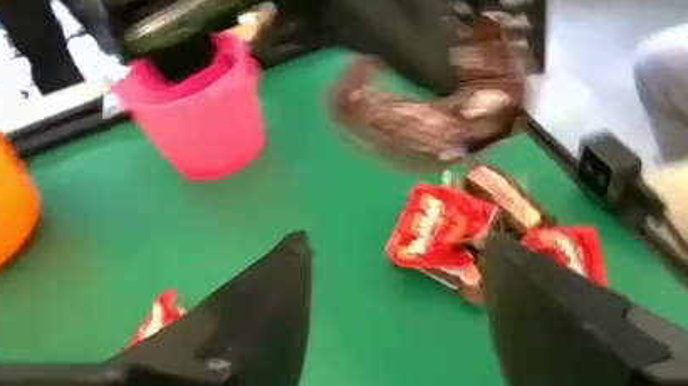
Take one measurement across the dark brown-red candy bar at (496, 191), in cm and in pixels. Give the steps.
Actual span ≈ 7.6 cm
Opposite edges: (470, 168), (535, 226)
Apparent span = √((535 − 470)² + (226 − 168)²) = 87 px
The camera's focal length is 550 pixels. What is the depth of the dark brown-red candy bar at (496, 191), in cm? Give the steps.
Depth = focal length × actual span ÷ apparent span = 550 × 7.6 ÷ 87 = 48.0 cm
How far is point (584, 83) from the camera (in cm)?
190.3
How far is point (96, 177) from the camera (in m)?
0.67
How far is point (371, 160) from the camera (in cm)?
58.6
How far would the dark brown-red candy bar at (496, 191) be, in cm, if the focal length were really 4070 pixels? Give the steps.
Depth = focal length × actual span ÷ apparent span = 4070 × 7.6 ÷ 87 = 355.5 cm
